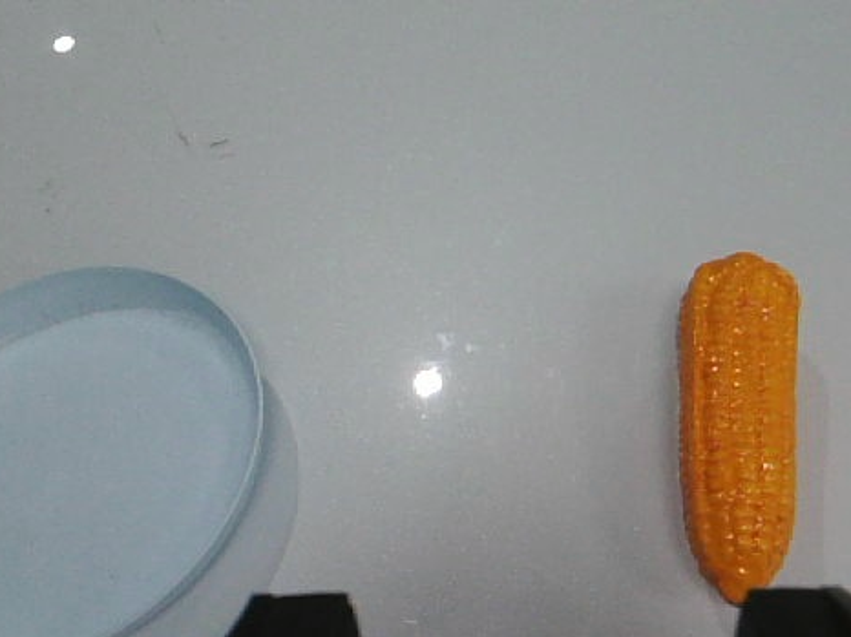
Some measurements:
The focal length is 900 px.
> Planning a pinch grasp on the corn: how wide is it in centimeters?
~4.0 centimetres.
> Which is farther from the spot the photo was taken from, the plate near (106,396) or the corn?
The plate.
